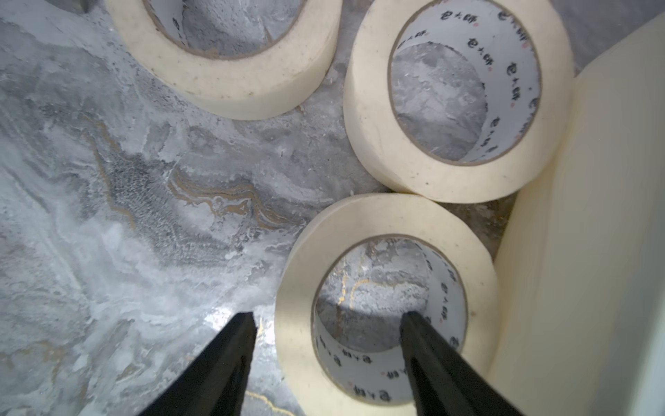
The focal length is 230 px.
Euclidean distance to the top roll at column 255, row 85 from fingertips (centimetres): 10.5
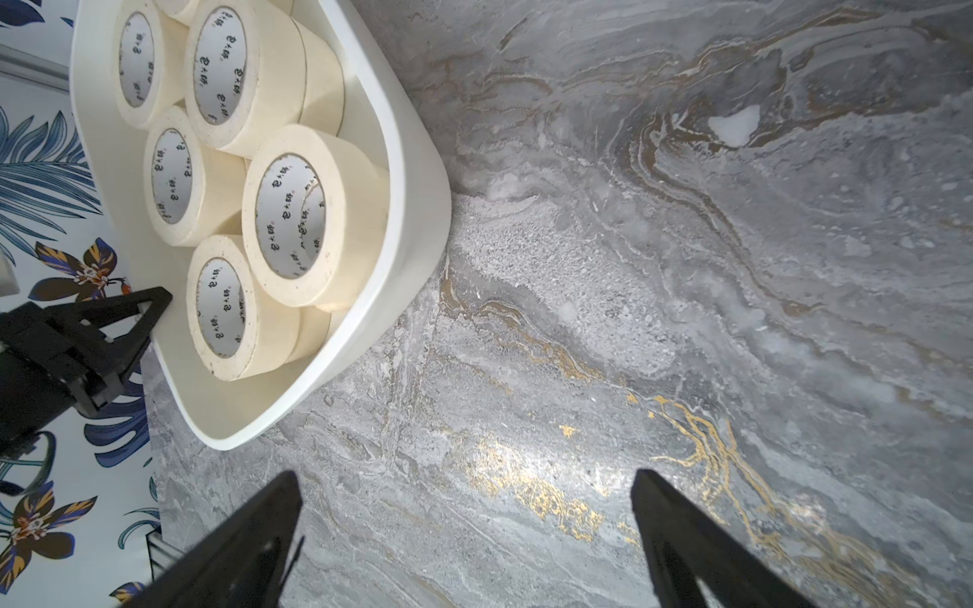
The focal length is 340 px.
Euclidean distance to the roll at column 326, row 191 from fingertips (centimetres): 18.3
